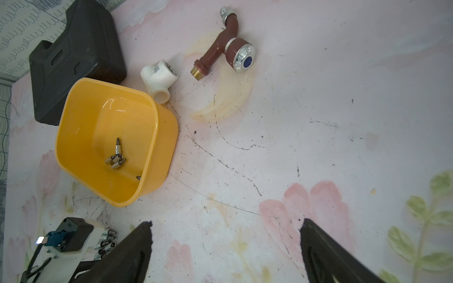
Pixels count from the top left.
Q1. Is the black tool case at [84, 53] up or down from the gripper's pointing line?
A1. up

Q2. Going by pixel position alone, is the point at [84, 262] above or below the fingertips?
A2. below

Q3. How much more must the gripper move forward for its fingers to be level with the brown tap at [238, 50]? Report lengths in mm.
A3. 179mm

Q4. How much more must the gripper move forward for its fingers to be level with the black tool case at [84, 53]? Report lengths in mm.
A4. 276mm

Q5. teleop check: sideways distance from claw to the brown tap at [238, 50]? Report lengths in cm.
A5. 1.7cm to the right

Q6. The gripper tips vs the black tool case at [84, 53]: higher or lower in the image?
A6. lower

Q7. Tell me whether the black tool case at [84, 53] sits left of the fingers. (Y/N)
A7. Y

